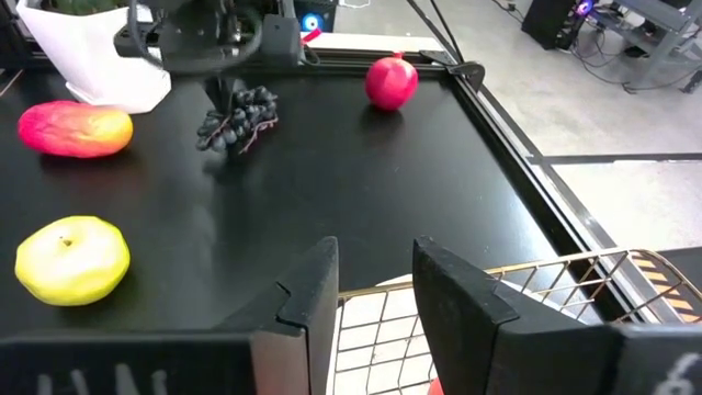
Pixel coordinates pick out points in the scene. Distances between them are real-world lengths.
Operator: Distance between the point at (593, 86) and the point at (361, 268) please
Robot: 3.027 m
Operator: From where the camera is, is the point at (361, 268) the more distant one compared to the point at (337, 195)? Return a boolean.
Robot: false
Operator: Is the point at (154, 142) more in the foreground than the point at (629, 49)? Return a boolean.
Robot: true
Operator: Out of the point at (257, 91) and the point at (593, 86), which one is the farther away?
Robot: the point at (593, 86)
